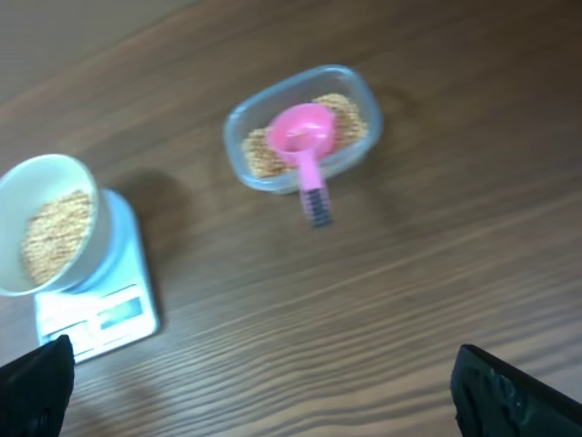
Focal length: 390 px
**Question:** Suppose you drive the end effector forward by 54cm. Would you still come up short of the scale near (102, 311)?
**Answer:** Nope

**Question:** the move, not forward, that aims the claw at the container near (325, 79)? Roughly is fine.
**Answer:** It needs 7cm right and 3cm up.

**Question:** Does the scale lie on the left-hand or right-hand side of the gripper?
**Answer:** Left.

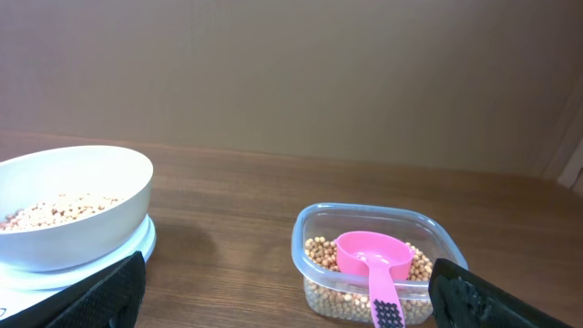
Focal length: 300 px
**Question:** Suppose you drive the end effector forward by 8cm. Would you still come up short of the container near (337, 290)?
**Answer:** Yep

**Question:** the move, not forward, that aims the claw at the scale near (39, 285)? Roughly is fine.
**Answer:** It needs 22cm left and 13cm down.

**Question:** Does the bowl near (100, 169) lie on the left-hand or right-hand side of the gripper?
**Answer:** Left.

